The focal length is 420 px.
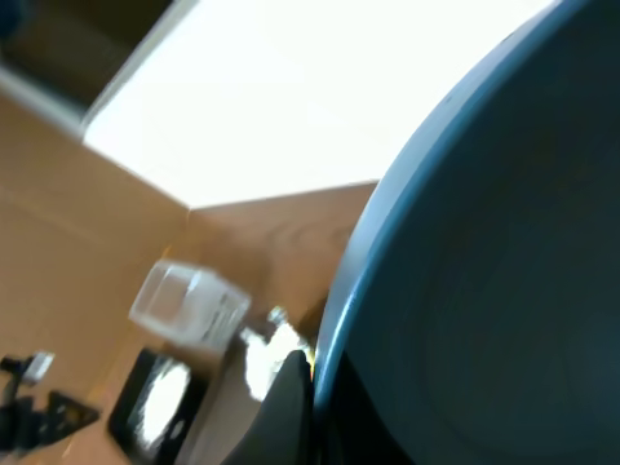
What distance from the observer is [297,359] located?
0.283ft

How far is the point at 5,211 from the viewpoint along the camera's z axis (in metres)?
1.008

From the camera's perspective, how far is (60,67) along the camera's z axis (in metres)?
1.085

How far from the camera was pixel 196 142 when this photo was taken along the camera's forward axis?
834 millimetres

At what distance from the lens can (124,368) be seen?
105.9 centimetres

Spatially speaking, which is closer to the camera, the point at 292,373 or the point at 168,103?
the point at 292,373

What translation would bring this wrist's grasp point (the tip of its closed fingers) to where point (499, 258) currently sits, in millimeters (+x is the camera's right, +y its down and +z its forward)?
(51, -27, 15)

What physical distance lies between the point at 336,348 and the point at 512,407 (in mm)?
86

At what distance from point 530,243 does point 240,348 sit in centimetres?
66.4

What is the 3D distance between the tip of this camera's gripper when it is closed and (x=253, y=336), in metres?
0.621

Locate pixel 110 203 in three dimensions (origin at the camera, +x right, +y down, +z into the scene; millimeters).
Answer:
(-554, -81, 1150)

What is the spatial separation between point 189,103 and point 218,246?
15.24 inches

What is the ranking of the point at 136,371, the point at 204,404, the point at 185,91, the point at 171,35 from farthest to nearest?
the point at 136,371, the point at 204,404, the point at 185,91, the point at 171,35

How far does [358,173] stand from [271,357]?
0.320 meters

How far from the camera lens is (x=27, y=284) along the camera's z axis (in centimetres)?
103.2

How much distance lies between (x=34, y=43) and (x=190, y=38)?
2.566 feet

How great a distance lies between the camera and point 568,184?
0.106 metres

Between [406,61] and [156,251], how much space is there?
0.989 meters

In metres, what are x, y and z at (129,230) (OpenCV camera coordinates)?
(-0.511, -0.005, 1.178)

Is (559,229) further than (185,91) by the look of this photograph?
No

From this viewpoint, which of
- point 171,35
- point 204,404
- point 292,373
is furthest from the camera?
point 204,404

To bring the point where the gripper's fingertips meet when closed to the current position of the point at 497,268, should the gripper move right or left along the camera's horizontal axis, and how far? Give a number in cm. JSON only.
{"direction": "right", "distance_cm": 5.1}

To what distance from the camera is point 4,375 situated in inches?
21.77

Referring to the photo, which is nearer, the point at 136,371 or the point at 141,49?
the point at 141,49

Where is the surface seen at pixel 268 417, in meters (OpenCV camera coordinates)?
(-0.006, 0.028, 0.063)

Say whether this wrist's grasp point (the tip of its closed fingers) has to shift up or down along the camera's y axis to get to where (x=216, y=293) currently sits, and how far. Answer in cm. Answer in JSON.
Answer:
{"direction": "down", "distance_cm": 7.1}

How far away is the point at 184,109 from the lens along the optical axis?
72.4 cm
